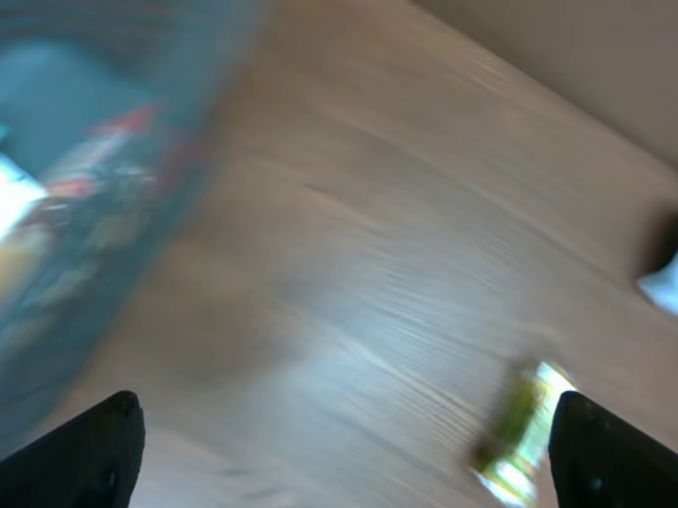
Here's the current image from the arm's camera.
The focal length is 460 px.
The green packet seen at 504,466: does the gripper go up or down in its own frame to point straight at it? down
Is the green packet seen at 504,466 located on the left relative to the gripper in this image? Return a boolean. false
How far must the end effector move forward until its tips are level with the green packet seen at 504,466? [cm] 22.3 cm
